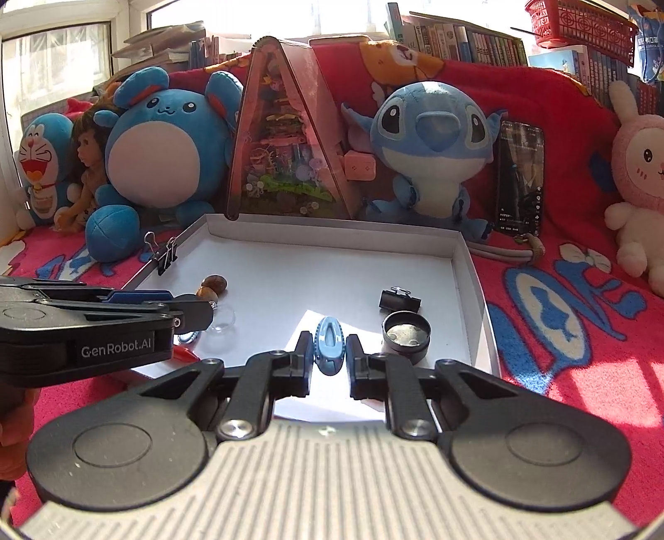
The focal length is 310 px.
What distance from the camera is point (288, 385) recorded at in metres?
0.090

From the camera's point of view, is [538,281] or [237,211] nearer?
[538,281]

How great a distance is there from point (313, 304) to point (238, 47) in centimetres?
48.6

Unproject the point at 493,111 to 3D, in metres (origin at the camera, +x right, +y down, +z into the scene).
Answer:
(0.230, -0.214, 0.350)

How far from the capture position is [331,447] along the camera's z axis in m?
0.051

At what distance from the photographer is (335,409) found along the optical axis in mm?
183

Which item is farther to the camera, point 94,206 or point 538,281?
point 94,206

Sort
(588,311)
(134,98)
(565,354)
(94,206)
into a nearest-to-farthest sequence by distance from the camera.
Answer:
1. (565,354)
2. (588,311)
3. (134,98)
4. (94,206)

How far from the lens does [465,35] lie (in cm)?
35.3

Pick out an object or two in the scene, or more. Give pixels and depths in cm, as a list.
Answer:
- white cardboard tray [465, 254]: 27.5 cm
- small blue oval clip [330, 343]: 12.1 cm
- red blanket [581, 332]: 21.1 cm

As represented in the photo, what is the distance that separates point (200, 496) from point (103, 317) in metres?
0.093

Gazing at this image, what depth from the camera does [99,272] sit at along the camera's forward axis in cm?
31.0

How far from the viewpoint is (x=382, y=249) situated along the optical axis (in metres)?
0.327

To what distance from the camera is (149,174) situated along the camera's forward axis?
352 millimetres

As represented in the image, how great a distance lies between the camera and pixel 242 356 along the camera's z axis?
21.8 centimetres

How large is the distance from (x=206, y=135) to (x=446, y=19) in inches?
16.14

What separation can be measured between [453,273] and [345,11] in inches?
23.78

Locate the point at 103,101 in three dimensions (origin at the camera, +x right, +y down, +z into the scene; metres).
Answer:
(-0.392, -0.287, 0.377)
